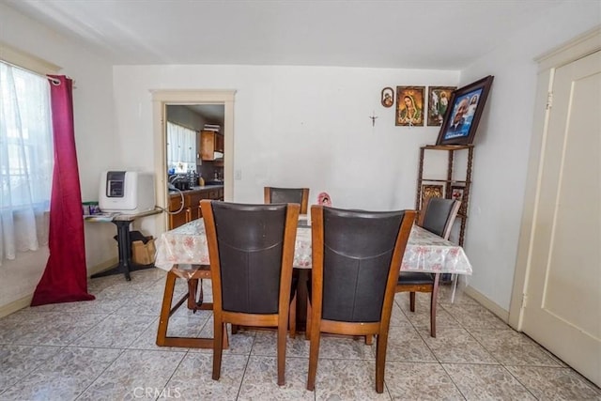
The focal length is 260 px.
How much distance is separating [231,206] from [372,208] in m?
2.20

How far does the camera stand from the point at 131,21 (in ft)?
6.71

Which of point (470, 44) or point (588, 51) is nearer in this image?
point (588, 51)

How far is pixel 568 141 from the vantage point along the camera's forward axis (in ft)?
5.27

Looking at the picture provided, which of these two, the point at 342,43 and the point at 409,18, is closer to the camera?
the point at 409,18

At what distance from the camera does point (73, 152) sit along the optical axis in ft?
7.30

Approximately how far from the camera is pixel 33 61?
6.70 feet

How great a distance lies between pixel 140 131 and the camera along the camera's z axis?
3.03m

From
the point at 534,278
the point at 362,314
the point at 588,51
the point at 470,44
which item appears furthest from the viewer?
the point at 470,44

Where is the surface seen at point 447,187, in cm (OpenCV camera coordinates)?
(161, -14, 290)

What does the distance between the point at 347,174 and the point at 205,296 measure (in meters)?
1.91

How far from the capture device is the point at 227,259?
1.27m

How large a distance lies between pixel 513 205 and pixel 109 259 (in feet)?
13.0

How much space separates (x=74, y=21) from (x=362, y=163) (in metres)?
2.81

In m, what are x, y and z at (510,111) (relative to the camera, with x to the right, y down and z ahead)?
(1.67, -0.71, 2.11)

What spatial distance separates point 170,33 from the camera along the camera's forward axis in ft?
7.29

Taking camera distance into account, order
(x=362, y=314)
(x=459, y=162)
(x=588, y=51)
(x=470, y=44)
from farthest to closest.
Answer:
1. (x=459, y=162)
2. (x=470, y=44)
3. (x=588, y=51)
4. (x=362, y=314)

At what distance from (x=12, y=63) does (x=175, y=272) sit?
6.42ft

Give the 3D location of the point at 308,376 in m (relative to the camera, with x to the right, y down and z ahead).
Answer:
(0.04, 0.88, 1.32)

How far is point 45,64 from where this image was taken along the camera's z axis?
2.14 meters

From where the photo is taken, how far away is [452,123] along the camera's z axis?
8.86 ft

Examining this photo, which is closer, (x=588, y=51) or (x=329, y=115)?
(x=588, y=51)

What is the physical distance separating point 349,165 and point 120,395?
2.59 meters
